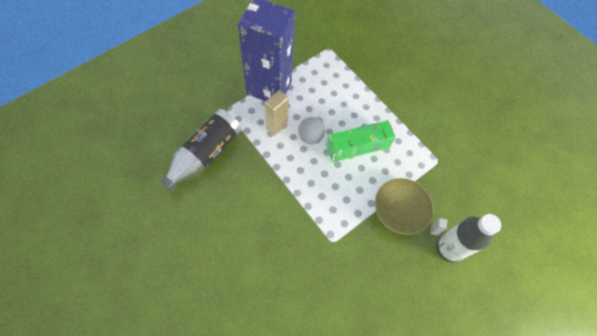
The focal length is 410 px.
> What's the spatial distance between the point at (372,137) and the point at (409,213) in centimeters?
16.8
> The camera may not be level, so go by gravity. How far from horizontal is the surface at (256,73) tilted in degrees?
90
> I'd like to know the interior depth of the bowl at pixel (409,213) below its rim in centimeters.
3.0
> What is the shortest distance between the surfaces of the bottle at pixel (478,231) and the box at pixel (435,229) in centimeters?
0.6
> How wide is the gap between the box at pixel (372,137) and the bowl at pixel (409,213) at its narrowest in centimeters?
7.8
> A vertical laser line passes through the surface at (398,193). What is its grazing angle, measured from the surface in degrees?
58
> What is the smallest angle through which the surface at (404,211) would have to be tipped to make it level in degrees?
0
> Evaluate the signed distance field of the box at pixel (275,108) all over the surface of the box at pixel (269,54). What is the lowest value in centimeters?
2.7
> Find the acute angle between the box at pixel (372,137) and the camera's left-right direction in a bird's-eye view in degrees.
16
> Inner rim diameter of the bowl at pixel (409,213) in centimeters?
11.0
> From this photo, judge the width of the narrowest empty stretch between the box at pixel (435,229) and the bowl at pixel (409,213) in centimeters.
0.9
